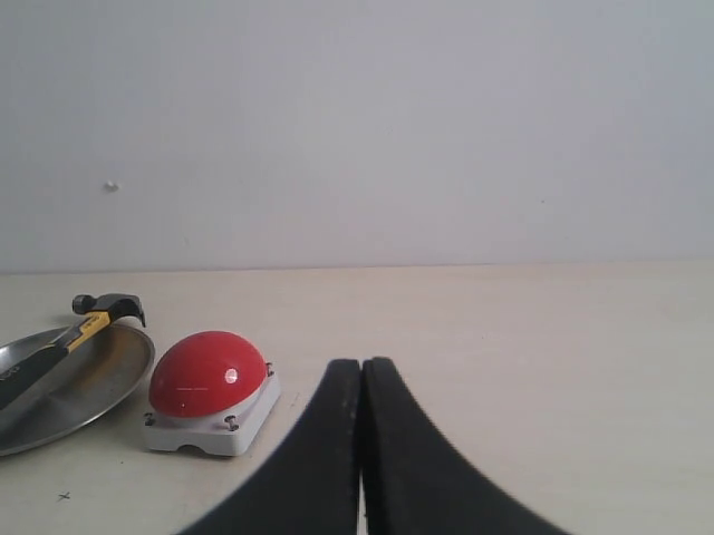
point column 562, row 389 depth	0.47m
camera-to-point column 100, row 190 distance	0.73m
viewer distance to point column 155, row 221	0.75m
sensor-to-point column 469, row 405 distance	0.46m
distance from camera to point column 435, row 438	0.09m
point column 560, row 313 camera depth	0.59m
